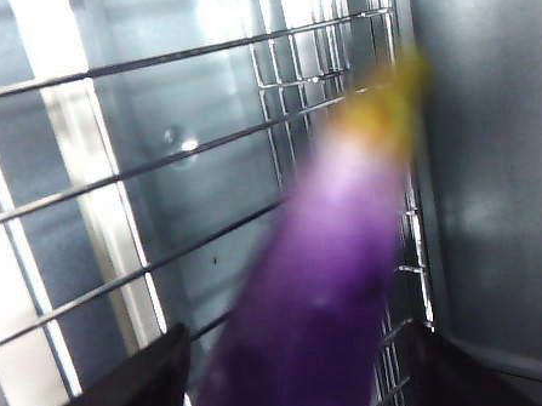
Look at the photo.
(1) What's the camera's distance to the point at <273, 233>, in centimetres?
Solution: That's 14.2 centimetres.
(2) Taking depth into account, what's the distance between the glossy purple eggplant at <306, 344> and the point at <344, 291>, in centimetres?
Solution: Roughly 1.6 centimetres.
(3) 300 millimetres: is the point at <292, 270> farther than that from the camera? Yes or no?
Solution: no
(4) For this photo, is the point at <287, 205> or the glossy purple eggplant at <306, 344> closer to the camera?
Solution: Looks like the glossy purple eggplant at <306, 344>.
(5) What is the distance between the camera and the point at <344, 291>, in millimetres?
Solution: About 128 millimetres.
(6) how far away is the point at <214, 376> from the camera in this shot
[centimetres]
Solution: Approximately 12.1 centimetres.
